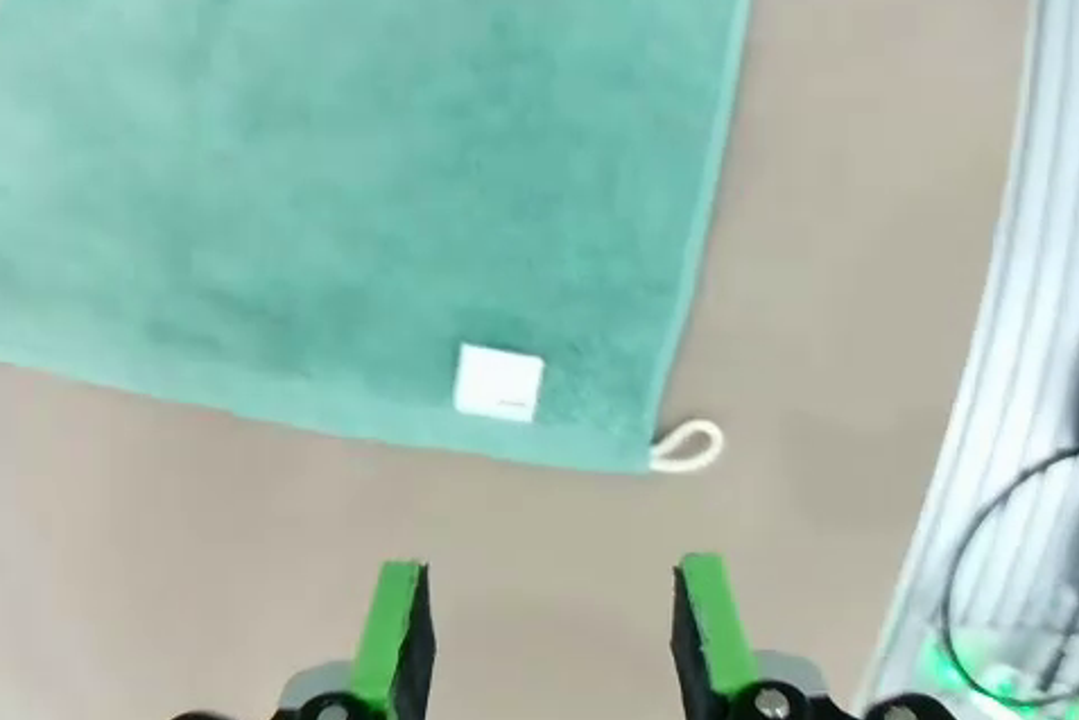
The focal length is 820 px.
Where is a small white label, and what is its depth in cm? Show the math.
Position in the image: (496, 388)
Opposite edges: (458, 377), (540, 391)
Apparent span = sqrt((540 - 458)^2 + (391 - 377)^2) = 83 px
Physical span ≈ 3.4 cm
Depth = focal length * physical span / apparent span = 820 * 3.4 / 83 = 33.6 cm
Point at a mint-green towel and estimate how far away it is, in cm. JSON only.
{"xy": [335, 105], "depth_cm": 30.6}
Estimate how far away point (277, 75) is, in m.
0.302
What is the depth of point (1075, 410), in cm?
51.9
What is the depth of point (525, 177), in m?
0.319
